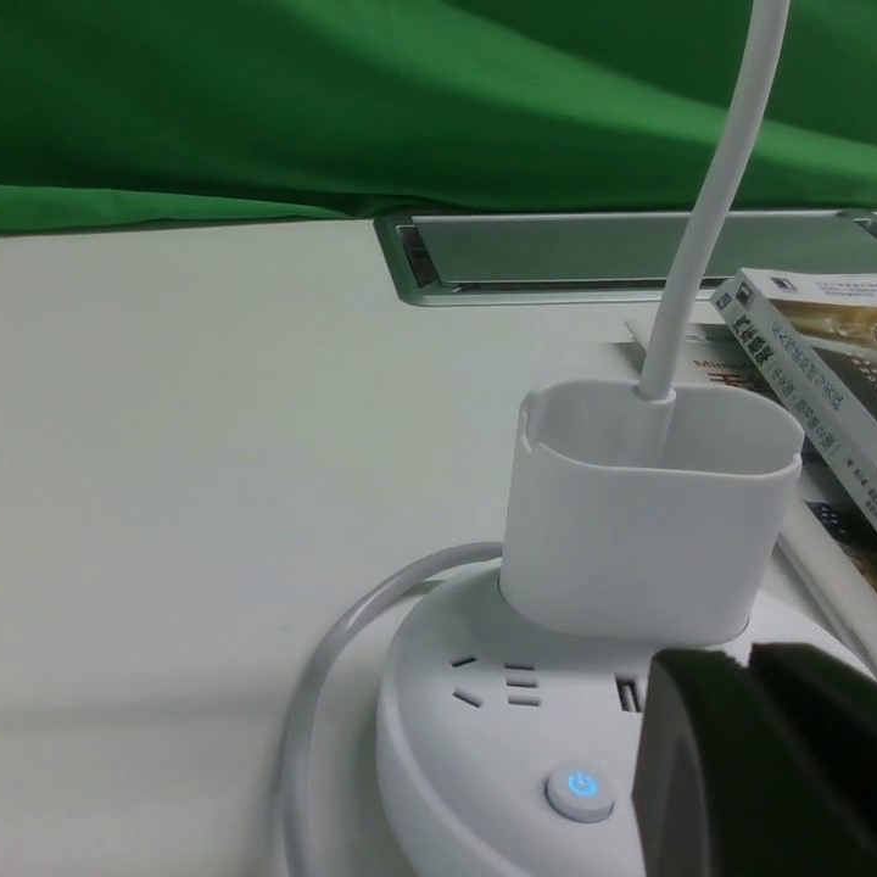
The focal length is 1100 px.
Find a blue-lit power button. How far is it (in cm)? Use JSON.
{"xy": [577, 789], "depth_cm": 25.6}
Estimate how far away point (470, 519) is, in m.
0.397
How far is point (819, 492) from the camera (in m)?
0.406
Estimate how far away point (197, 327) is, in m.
0.519
